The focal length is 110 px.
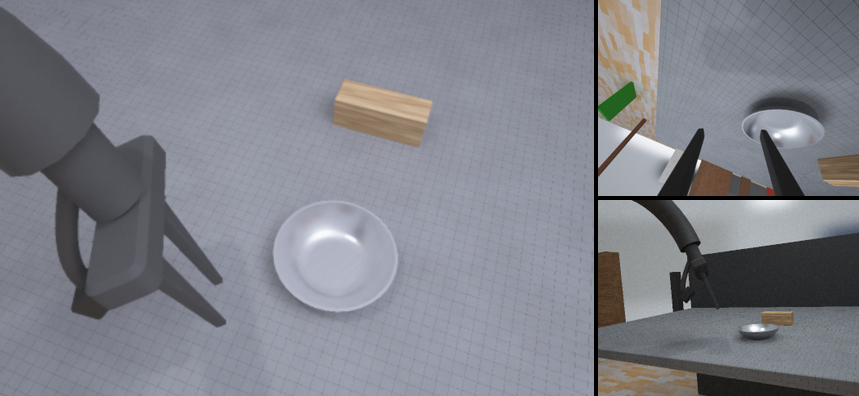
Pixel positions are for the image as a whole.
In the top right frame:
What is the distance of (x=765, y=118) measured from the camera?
0.23 metres

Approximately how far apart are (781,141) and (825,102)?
0.12m

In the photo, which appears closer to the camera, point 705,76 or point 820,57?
point 820,57

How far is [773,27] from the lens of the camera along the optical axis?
0.12 metres

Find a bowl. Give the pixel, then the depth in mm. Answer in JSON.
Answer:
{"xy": [783, 126], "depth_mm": 235}

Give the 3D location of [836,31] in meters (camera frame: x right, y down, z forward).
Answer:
(0.106, -0.065, 0.110)

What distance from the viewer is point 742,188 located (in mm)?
2079

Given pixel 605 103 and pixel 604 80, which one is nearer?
pixel 605 103

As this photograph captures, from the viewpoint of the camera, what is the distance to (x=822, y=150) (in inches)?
10.62

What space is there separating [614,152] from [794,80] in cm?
293.5

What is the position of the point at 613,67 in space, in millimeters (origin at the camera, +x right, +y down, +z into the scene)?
(-1426, -378, 1398)

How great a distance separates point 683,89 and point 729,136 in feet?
0.67

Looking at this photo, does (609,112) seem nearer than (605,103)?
No

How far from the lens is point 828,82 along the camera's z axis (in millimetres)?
148

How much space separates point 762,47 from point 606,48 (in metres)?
1.77

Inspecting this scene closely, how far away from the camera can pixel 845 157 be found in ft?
0.85

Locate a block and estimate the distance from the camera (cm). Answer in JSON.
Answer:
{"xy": [841, 170], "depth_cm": 25.6}

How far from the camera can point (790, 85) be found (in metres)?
0.17

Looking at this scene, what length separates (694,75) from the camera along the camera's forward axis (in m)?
0.20
